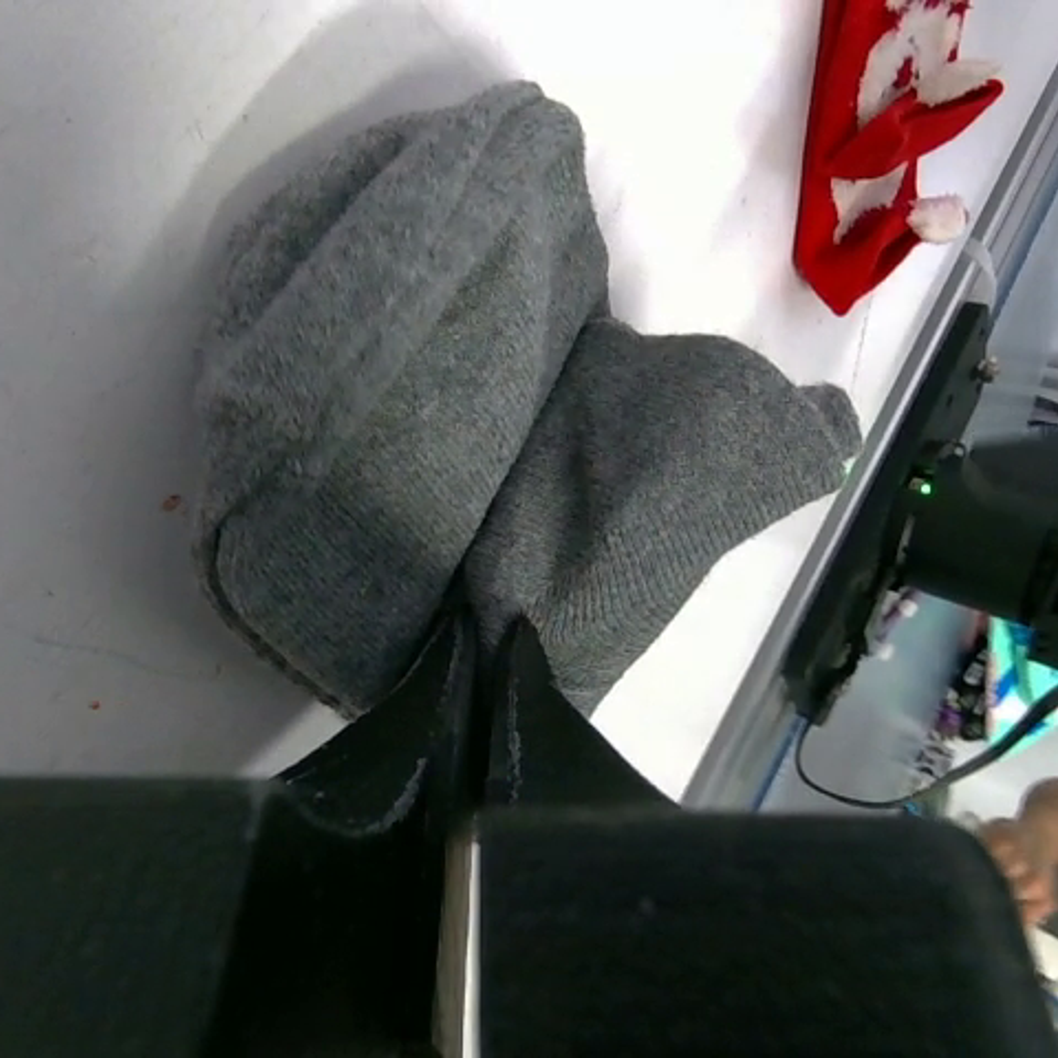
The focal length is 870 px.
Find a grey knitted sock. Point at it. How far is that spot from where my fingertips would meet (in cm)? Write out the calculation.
Where the fingertips would meet: pixel (495, 637), depth: about 14.9 cm
Grey knitted sock: pixel (408, 296), depth: about 10.6 cm
Ahead = object depth - fingertip depth = 10.6 - 14.9 = -4.3 cm
Right of the fingertips: about -0.9 cm
Down from the fingertips: about -4.7 cm
Distance = sqrt(ahead^2 + right^2 + down^2) = sqrt((-4.3)^2 + (-0.9)^2 + (-4.7)^2) = 6.4 cm
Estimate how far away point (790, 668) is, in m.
0.342
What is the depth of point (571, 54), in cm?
14.2
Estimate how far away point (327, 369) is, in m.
0.102
